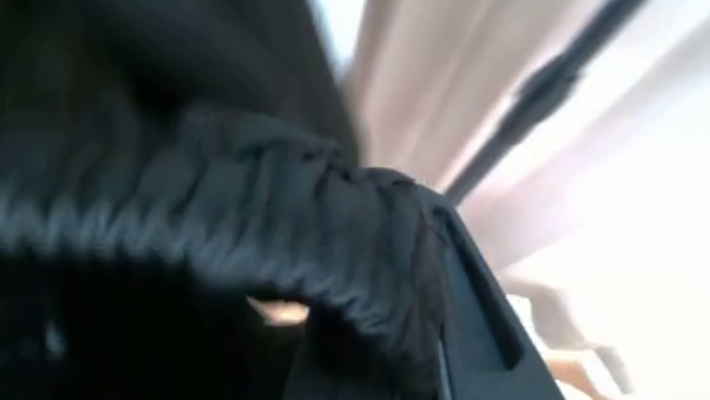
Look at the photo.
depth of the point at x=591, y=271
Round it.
approx. 0.96 meters
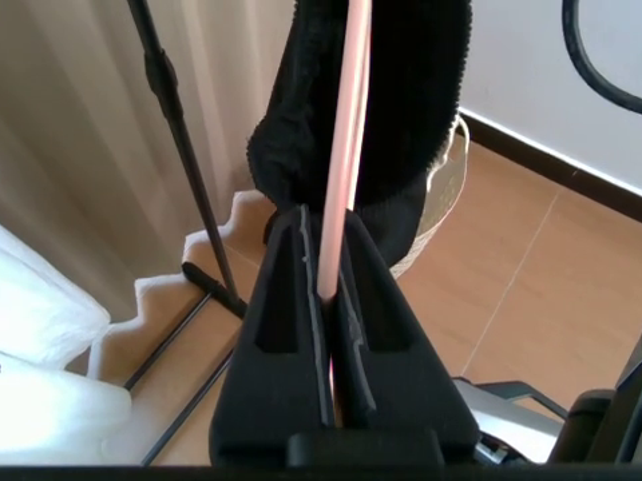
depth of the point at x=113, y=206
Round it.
approx. 0.90 meters
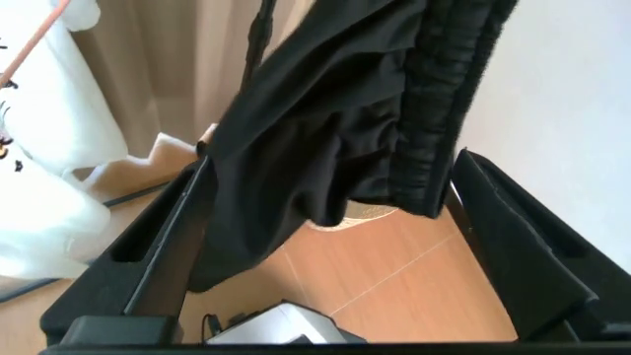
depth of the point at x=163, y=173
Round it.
approx. 1.14 meters
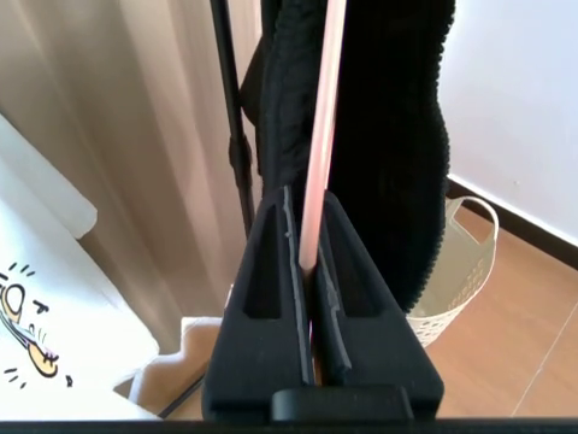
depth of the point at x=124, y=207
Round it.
approx. 0.81 meters
